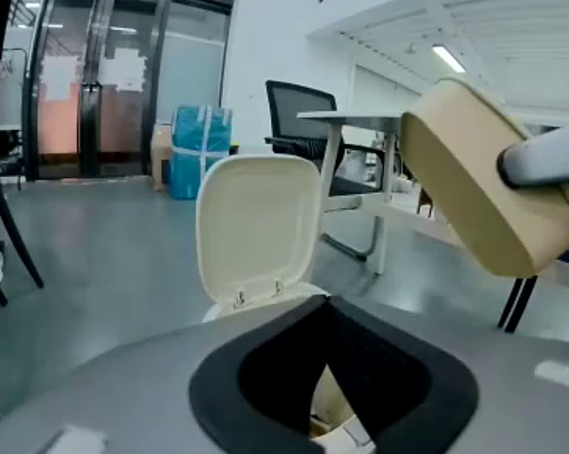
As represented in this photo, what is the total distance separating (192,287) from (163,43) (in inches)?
122.54

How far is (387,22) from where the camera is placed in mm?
2442

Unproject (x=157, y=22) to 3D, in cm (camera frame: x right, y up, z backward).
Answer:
(-174.5, 247.3, -220.1)

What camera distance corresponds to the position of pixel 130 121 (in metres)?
2.612

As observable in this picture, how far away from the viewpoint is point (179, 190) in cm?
216.8

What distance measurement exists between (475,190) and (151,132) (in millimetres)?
3476

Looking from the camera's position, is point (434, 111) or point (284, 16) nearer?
point (434, 111)

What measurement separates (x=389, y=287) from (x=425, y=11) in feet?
11.062

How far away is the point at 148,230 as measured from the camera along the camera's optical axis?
5.043 ft

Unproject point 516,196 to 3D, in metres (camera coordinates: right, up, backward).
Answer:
(0.129, 0.012, -0.095)

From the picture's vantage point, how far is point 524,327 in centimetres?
69.3

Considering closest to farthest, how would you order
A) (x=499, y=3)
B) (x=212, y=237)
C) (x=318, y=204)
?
(x=212, y=237), (x=318, y=204), (x=499, y=3)

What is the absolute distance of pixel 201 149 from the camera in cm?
210.0

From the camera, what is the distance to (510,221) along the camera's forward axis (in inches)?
3.75

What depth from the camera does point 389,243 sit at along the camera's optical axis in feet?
5.059

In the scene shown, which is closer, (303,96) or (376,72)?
(303,96)

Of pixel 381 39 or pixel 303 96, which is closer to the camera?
pixel 303 96

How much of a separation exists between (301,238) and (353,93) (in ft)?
14.623

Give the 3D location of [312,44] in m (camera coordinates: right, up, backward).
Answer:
(0.364, 2.876, -3.041)

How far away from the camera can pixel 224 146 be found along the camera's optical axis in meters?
2.193

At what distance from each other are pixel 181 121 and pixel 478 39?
417.1 cm

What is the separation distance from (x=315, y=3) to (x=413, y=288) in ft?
13.762

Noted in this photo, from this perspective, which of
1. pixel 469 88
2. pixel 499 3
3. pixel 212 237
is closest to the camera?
pixel 469 88
